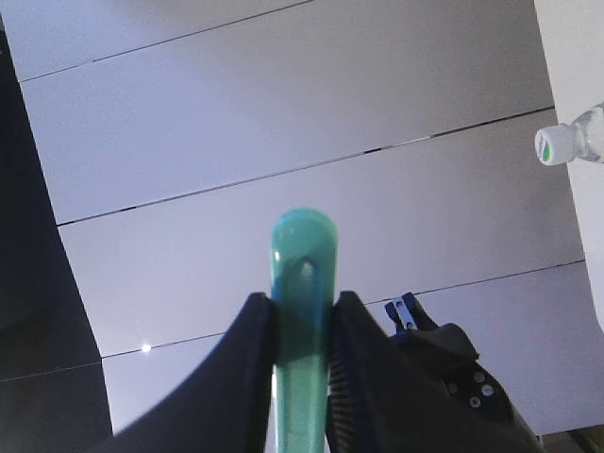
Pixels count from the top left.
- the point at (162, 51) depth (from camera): 1171 mm
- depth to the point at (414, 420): 66 mm
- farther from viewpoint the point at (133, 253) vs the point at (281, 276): The point at (133, 253)
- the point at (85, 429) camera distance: 2668 mm
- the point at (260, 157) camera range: 1165 mm
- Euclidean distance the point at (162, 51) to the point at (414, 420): 1240 mm
